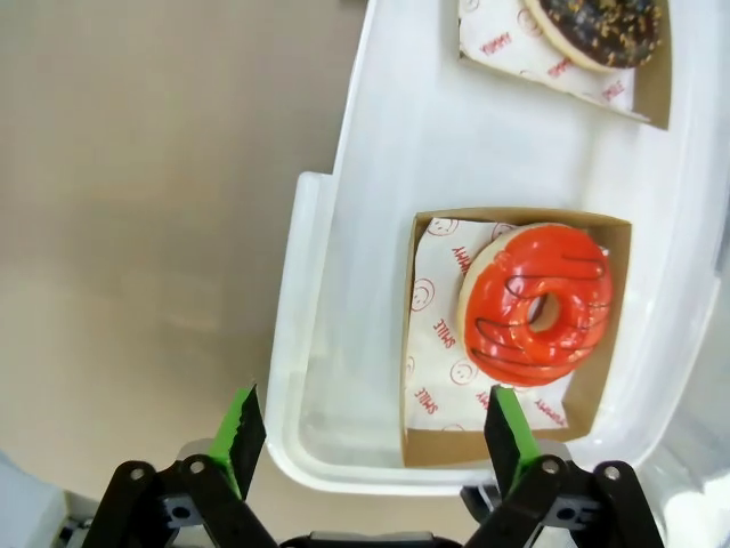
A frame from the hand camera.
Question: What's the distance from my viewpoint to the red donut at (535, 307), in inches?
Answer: 8.3 inches

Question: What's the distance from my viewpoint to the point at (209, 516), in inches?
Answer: 2.9 inches

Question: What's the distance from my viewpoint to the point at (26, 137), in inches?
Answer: 7.1 inches

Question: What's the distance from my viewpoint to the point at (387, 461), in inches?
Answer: 9.6 inches

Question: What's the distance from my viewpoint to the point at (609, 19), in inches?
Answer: 6.3 inches

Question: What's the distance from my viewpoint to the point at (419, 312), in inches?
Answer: 8.8 inches

